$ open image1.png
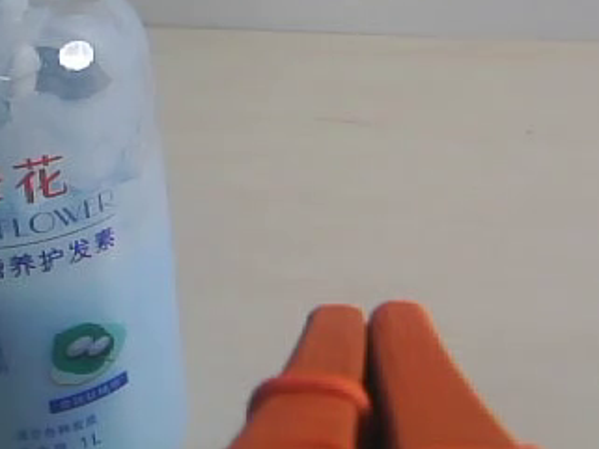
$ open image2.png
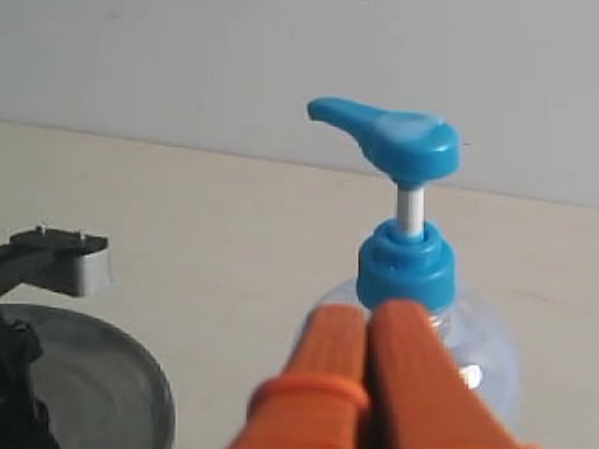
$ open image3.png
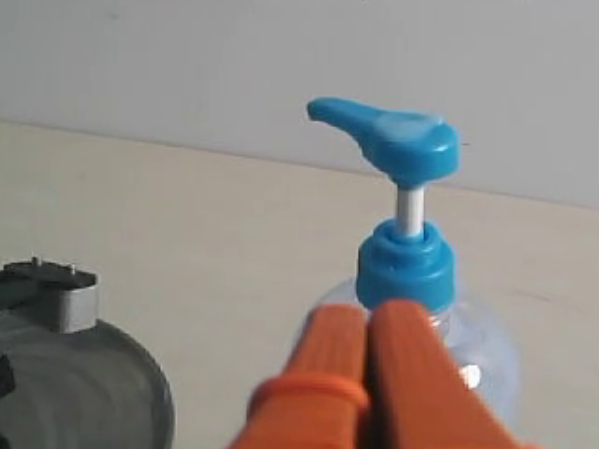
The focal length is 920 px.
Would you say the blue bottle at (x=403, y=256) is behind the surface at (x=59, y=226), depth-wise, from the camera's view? No
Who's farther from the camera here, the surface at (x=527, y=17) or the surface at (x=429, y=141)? The surface at (x=527, y=17)
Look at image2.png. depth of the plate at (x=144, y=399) 23.0 in
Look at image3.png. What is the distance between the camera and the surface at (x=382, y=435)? 3.9 in
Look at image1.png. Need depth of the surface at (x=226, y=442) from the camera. 14.8 in
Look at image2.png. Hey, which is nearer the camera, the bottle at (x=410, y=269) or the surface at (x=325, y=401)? The surface at (x=325, y=401)
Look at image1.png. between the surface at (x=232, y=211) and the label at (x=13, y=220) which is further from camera The surface at (x=232, y=211)
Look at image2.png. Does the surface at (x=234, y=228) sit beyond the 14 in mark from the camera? Yes
